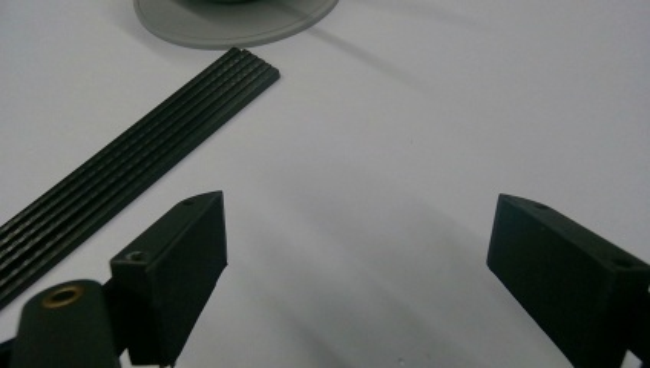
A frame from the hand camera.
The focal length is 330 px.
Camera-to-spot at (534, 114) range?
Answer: around 18.1 centimetres
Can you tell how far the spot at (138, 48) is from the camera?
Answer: around 22.3 centimetres
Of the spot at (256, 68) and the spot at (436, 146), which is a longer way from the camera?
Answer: the spot at (256, 68)
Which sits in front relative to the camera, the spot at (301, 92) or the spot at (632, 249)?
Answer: the spot at (632, 249)
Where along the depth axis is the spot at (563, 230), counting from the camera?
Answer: around 7.1 centimetres
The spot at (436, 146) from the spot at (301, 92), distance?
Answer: around 8.2 centimetres
